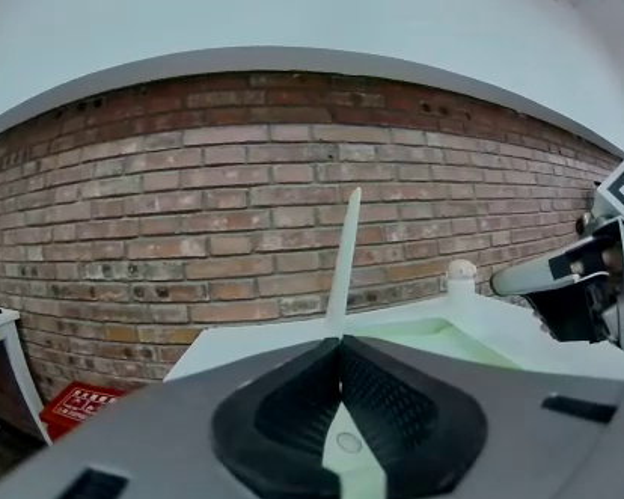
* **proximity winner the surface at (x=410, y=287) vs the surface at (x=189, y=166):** surface at (x=189, y=166)
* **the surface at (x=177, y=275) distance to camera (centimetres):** 55.9
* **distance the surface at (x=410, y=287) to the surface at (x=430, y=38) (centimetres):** 75.7
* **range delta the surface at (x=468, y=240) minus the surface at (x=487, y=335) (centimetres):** 26.9
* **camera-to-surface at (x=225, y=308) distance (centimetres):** 57.9
